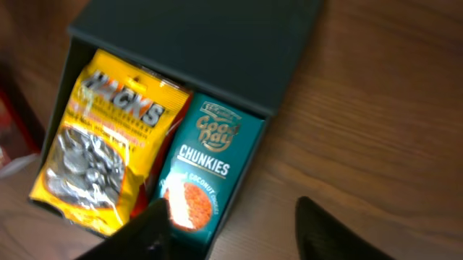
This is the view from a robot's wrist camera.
compared to the yellow bag at pixel x=126, y=104, the box at pixel x=224, y=45 is more to the right in this shot.
The vertical direction in the picture that takes the box at pixel x=224, y=45 to the yellow bag at pixel x=126, y=104 is down.
